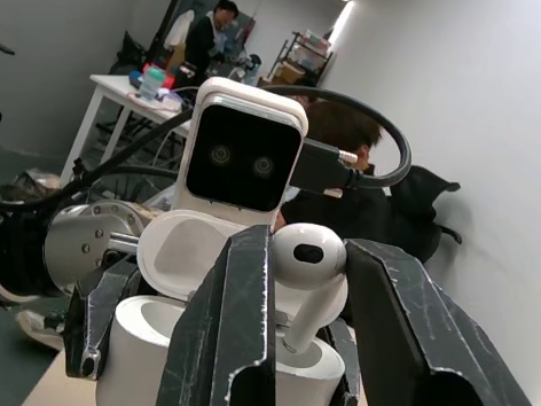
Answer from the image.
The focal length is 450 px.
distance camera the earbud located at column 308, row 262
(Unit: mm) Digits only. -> 99
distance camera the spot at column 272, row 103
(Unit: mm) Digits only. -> 171
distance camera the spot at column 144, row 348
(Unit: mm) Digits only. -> 100
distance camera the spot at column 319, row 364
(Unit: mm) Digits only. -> 114
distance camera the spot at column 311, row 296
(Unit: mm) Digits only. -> 110
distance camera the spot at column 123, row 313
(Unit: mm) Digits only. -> 110
